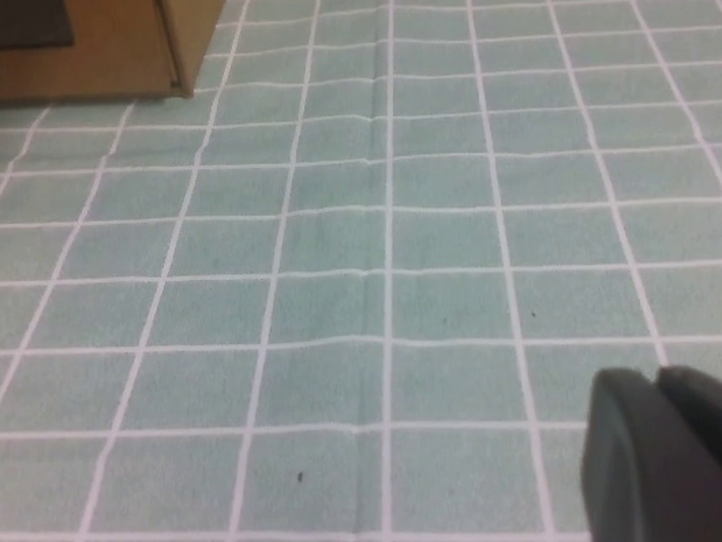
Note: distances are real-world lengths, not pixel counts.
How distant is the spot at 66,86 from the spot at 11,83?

0.030 m

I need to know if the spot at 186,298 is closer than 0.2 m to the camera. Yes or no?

No

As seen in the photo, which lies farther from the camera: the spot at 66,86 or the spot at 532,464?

The spot at 66,86

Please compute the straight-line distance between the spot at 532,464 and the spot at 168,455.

0.120 m

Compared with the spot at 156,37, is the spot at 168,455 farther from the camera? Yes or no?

No

